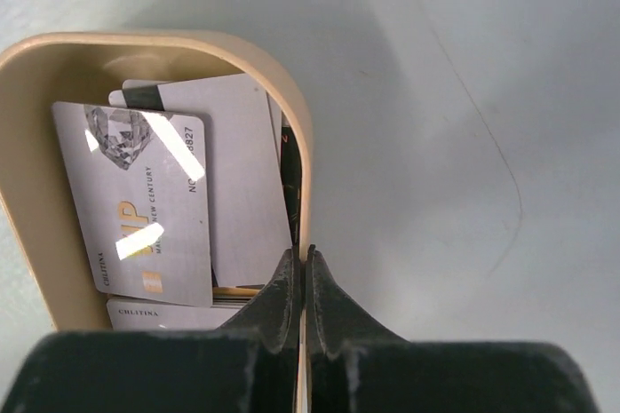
How far across, left or right, is the beige tray near (69,66) from the jaws?
[A] 7.8 cm to the right [B] 7.8 cm to the left
B
Depth reading at the beige tray near (69,66)?
[A] 12.8 cm [B] 25.9 cm
A
